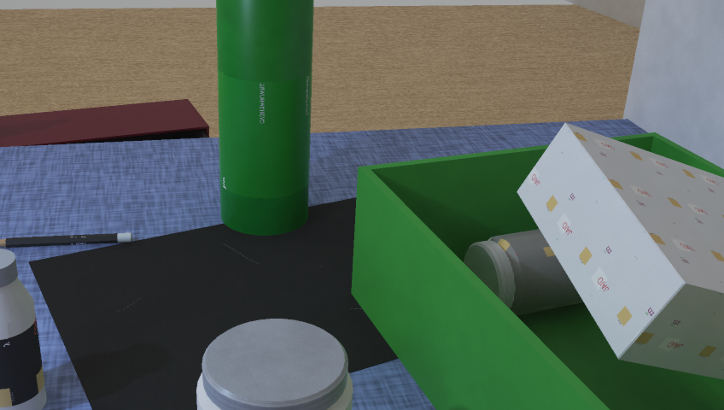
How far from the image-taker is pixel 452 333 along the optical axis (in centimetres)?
58.3

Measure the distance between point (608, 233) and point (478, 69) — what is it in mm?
3852

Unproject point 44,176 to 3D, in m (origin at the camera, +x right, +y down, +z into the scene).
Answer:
(-0.343, -0.031, 0.941)

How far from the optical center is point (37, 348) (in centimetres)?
58.5

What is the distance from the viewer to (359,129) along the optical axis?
3.48m

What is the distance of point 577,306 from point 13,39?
4.19 metres

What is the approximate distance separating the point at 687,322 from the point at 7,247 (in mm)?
590

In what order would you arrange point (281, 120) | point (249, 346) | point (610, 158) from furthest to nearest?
point (281, 120) → point (610, 158) → point (249, 346)

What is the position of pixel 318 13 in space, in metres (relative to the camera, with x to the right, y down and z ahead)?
(-0.256, -1.140, 5.178)

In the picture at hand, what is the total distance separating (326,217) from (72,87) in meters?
3.16

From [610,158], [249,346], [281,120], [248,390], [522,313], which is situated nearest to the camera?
[248,390]

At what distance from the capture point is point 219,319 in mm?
711

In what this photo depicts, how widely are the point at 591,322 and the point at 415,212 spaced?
0.570ft

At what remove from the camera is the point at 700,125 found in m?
1.05

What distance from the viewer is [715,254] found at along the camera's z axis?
540 mm

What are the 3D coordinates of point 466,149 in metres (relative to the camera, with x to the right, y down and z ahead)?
(0.129, -0.069, 1.075)

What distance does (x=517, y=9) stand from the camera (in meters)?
5.53

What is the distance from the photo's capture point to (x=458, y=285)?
56.5 centimetres

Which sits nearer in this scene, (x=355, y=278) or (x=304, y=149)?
(x=355, y=278)

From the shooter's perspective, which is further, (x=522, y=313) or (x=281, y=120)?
(x=281, y=120)

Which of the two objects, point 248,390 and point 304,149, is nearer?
point 248,390

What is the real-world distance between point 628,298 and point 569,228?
7.5cm

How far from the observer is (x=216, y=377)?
47.2cm
